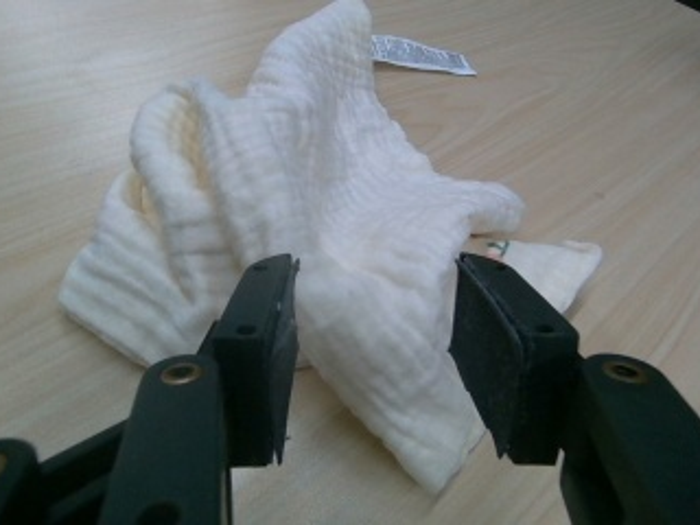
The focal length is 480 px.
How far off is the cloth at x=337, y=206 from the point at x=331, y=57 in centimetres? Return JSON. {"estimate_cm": 8.6}
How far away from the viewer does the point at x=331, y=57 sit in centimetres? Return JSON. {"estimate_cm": 23.2}
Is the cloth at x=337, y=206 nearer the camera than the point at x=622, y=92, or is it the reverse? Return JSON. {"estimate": "cloth at x=337, y=206"}
